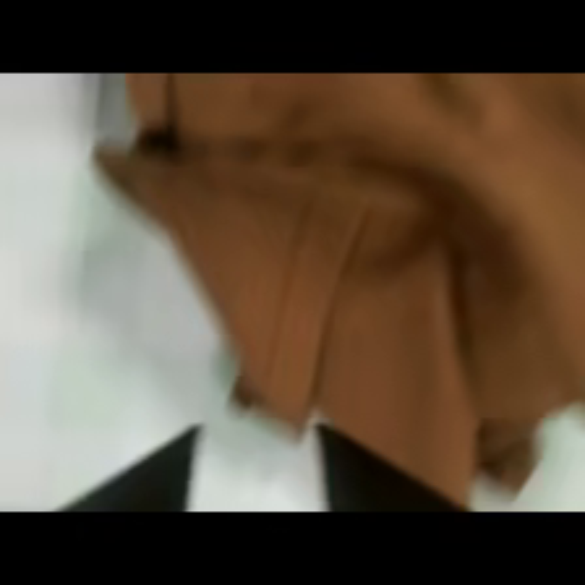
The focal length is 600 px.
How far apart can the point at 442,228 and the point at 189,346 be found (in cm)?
13.9

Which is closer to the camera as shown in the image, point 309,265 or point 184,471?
point 184,471

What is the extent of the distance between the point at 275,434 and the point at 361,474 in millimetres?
167

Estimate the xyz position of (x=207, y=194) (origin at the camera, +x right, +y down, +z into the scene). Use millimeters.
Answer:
(-22, -62, 286)

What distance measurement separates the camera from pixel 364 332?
282 mm

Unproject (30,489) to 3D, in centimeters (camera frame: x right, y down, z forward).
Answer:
(-11.5, 8.4, 30.7)

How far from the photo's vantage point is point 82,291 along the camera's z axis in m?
0.31

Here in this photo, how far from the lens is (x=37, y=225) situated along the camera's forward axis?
31.2 centimetres

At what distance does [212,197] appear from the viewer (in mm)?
286

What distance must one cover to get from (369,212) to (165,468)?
173 mm

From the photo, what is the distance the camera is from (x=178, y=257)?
0.32 meters

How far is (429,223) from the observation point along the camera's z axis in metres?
0.28

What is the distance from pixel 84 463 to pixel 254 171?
17.1 cm

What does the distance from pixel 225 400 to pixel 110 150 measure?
5.69 inches

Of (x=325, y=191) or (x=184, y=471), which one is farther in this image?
(x=325, y=191)

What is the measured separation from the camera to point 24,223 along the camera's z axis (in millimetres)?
311

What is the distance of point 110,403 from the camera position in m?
0.31

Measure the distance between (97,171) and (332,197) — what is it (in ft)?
0.41

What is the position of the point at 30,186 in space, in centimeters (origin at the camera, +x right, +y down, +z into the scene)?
(-11.6, -7.2, 31.2)

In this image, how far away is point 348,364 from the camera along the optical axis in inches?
11.10
